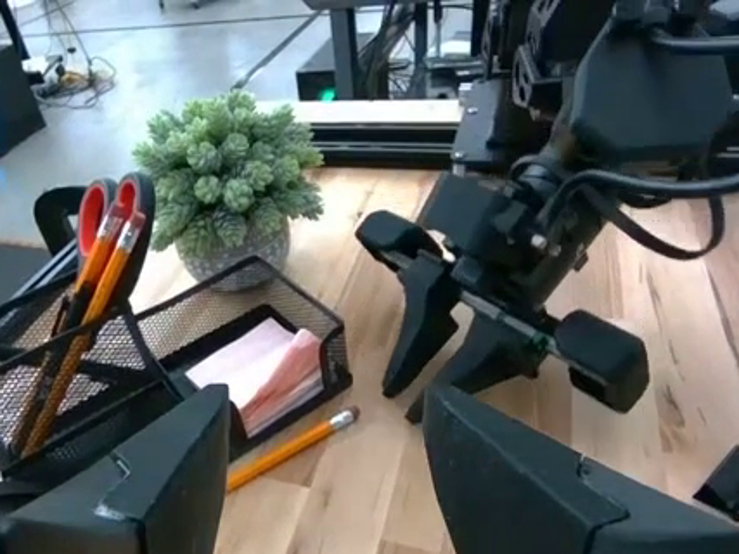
Keeping the gripper fixed, to line up with it the black binder clip at (x=736, y=485) would have to be pushed in this view to the left.
In the camera's frame, moving the yellow-orange pencil at (x=327, y=426) to where the black binder clip at (x=736, y=485) is takes 19.5 cm to the right, 1.6 cm down and 7.0 cm back.
